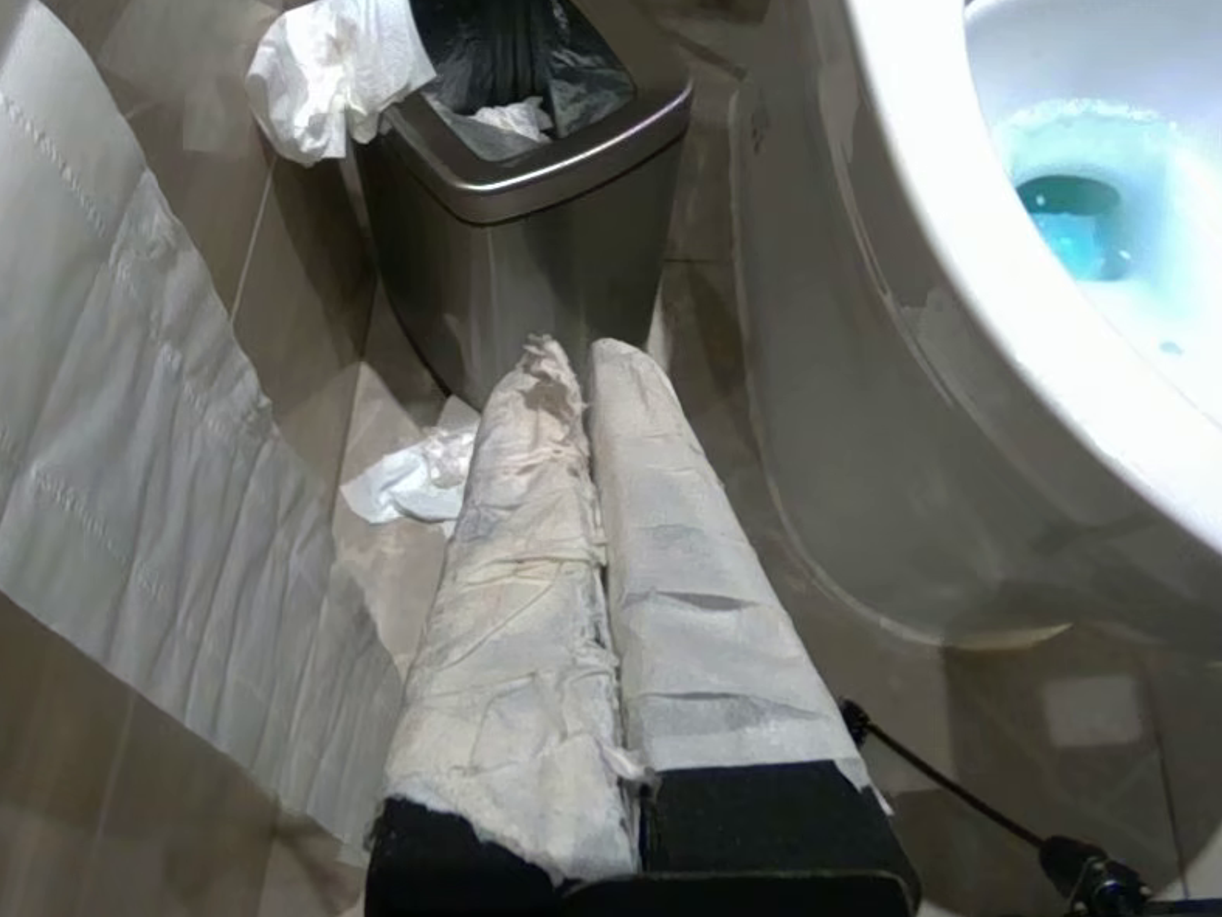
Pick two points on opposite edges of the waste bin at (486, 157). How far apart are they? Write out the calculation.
Physical size ≈ 22.4 cm
Endpoints: (365, 198), (690, 90)
Size in pixels = √((690 - 365)² + (198 - 90)²) = 342 px
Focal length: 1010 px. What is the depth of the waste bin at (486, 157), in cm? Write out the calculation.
Distance = focal length × physical size / size in pixels = 1010 × 22.4 / 342 = 66.2 cm
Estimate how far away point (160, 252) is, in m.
0.23
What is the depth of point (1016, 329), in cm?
36.6
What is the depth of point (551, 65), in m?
0.72
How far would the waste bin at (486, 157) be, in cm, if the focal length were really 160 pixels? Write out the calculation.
Distance = focal length × physical size / size in pixels = 160 × 22.4 / 342 = 10.5 cm
